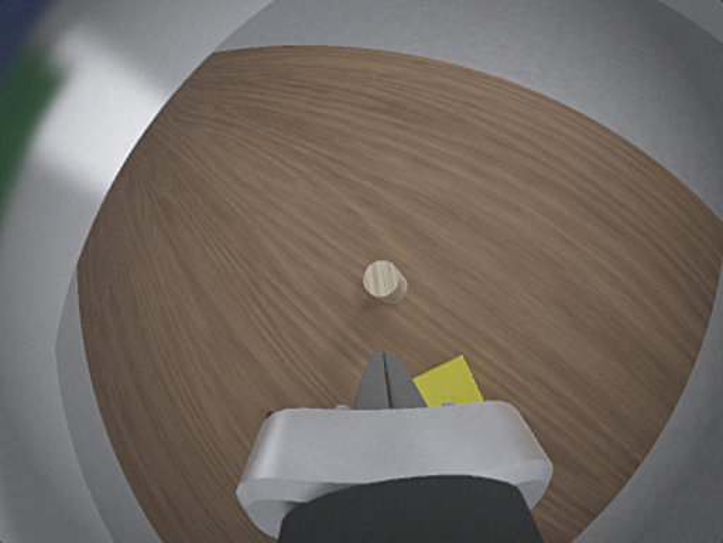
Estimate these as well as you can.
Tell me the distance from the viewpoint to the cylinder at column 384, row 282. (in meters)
about 0.268 m
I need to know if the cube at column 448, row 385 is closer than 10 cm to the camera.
no
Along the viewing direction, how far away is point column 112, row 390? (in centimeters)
about 48.6 cm
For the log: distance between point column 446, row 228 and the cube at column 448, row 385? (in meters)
about 0.171 m
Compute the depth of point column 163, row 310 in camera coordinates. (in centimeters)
about 45.2 cm
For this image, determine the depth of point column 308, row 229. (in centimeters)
about 36.9 cm
